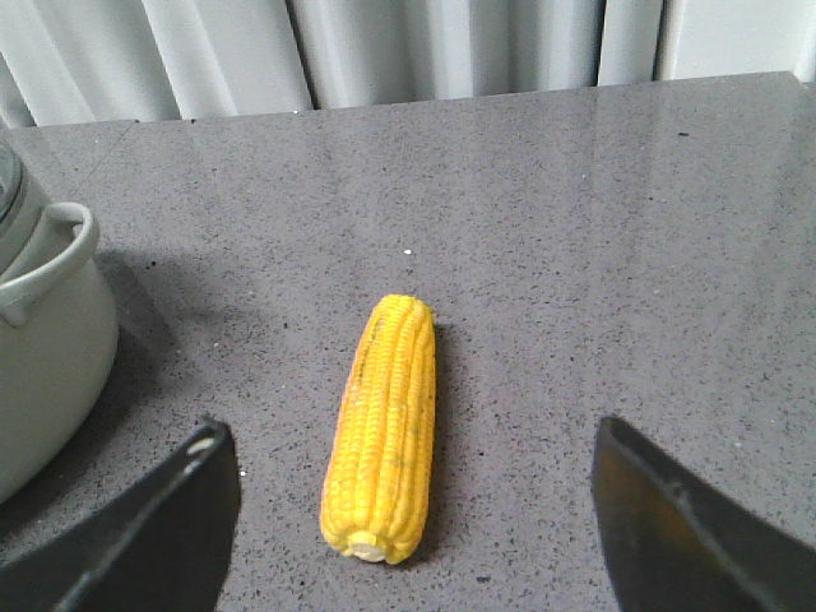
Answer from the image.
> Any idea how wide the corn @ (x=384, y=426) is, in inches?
2.0
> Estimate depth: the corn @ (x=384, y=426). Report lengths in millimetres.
302
